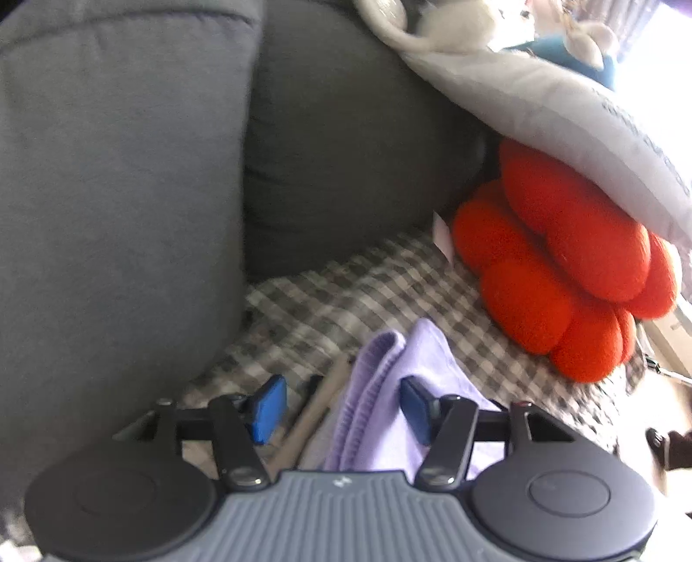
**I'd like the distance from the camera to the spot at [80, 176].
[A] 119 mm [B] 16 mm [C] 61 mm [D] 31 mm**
A

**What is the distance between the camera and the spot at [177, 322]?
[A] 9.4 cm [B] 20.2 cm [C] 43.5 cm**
B

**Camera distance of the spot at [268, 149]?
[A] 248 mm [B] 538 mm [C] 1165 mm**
A

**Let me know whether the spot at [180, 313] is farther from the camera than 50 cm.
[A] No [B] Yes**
A

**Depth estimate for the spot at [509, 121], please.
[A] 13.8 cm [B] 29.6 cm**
B

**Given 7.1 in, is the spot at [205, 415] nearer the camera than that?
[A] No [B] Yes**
B

